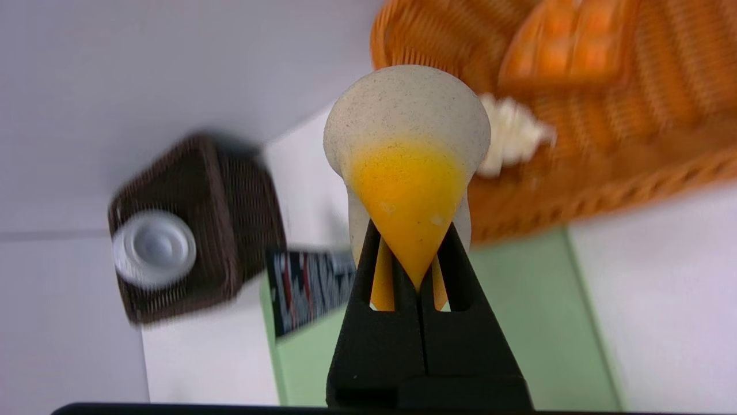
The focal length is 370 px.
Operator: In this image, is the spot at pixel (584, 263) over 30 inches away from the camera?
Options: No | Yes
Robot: No
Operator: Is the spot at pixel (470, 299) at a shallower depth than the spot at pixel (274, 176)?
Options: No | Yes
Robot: Yes
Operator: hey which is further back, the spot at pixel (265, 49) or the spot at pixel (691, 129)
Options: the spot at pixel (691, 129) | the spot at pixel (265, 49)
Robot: the spot at pixel (265, 49)
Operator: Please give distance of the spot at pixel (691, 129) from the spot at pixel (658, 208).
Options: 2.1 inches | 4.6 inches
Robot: 2.1 inches
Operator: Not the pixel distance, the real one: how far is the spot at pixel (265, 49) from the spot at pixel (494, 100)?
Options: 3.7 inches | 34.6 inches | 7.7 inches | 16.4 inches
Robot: 7.7 inches
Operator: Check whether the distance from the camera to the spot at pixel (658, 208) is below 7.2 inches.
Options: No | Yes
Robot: No
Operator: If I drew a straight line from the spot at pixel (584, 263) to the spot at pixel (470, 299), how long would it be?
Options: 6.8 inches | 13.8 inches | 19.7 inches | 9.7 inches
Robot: 9.7 inches
